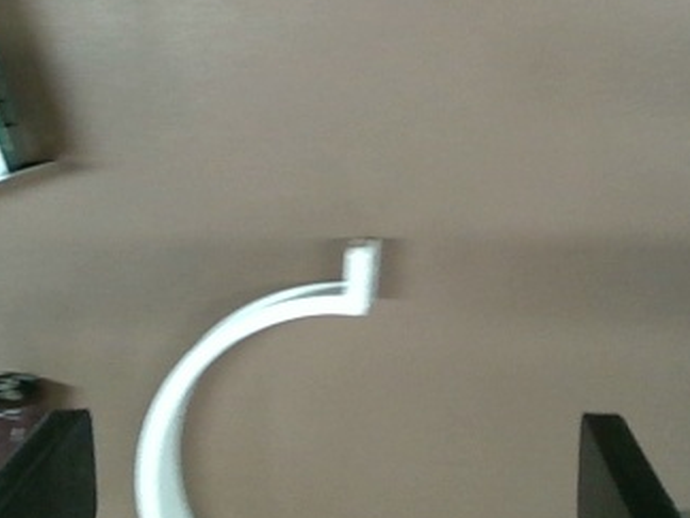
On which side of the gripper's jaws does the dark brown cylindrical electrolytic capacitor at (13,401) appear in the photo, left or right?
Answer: left
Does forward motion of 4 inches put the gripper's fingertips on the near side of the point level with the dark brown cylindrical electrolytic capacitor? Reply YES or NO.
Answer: YES
